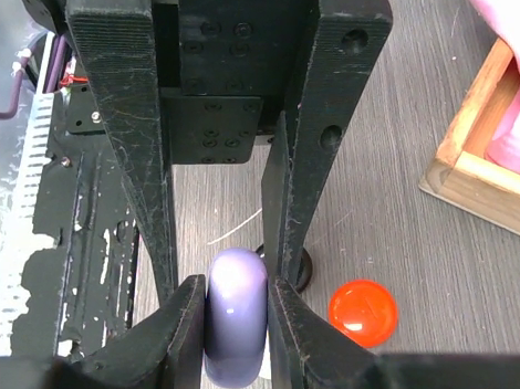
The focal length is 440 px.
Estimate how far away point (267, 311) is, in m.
0.138
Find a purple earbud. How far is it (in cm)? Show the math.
Pixel: (235, 317)
Opposite edges: (233, 388), (238, 248)
Span in pixels = √((238 - 233)² + (388 - 248)²) = 140 px
True span ≈ 4.5 cm
Depth = focal length · true span / span in pixels = 440 · 4.5 / 140 = 14.1 cm
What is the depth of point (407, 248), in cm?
34.1
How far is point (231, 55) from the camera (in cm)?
14.0
